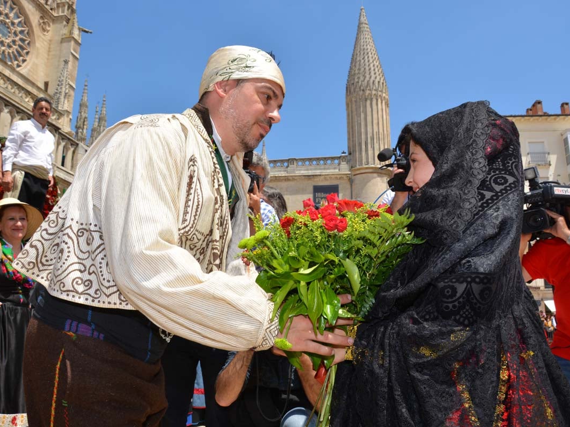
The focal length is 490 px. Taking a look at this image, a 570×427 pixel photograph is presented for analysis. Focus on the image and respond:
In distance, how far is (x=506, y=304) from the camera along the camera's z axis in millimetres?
1944

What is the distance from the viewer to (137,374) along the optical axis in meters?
1.70

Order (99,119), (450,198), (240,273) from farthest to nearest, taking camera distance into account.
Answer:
(99,119) > (240,273) > (450,198)

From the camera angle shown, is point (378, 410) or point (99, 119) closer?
point (378, 410)

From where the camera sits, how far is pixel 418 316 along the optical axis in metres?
1.85

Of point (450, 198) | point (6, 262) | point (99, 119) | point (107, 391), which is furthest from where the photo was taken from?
point (99, 119)

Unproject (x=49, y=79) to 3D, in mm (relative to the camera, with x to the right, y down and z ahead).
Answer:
(-17111, -9719, 34950)

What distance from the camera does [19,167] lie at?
721 cm

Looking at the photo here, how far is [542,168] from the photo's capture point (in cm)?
3762

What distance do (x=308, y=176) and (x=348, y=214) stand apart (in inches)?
1135

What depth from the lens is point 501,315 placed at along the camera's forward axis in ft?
6.26

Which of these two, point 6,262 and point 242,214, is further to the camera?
point 6,262

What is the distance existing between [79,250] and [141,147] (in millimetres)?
415

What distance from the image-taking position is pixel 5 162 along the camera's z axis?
7.07 meters

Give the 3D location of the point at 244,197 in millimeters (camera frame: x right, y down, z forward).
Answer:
(-206, -80, 2459)

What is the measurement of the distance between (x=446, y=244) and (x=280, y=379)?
5.48 feet

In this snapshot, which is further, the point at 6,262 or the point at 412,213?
the point at 6,262

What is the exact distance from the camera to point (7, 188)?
21.6ft

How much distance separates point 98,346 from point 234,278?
509 millimetres

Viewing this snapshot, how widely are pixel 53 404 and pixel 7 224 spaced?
12.1ft

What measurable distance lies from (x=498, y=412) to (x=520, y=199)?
81 cm

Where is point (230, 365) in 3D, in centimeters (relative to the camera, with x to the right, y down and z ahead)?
(-29, 80, 254)

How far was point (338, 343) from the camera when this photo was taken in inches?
79.0
